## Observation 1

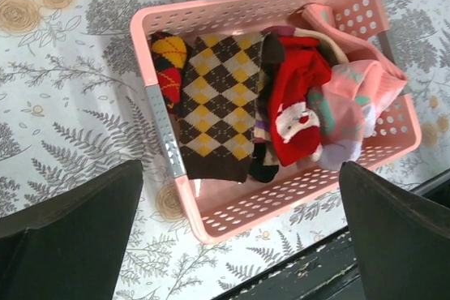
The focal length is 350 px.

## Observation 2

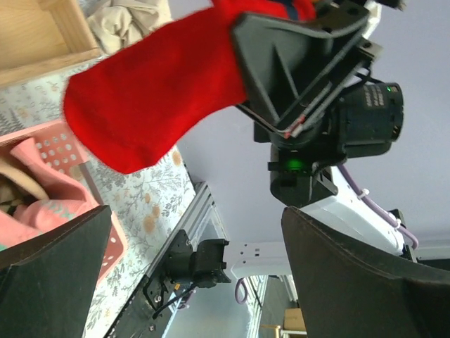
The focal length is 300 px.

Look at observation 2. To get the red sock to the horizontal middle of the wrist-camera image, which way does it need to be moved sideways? right
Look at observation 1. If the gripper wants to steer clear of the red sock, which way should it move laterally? left
